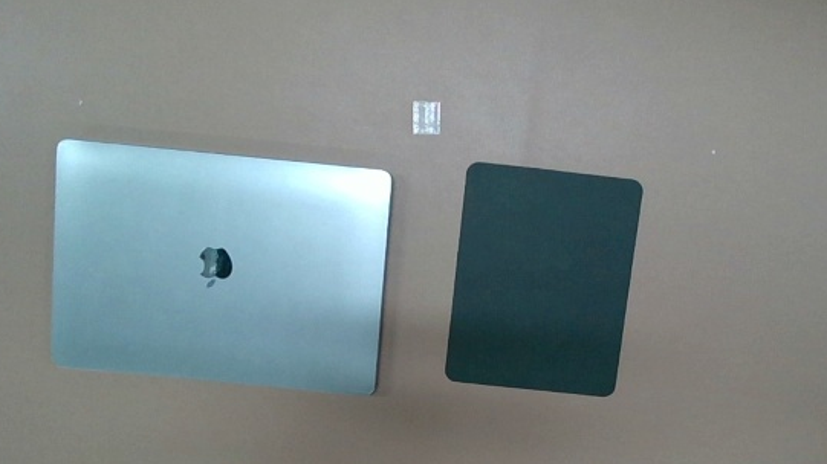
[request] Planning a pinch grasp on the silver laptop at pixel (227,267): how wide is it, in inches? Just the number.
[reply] 8.2
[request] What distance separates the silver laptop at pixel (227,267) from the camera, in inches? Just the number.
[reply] 21.3
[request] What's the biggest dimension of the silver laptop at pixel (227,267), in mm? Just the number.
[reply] 304
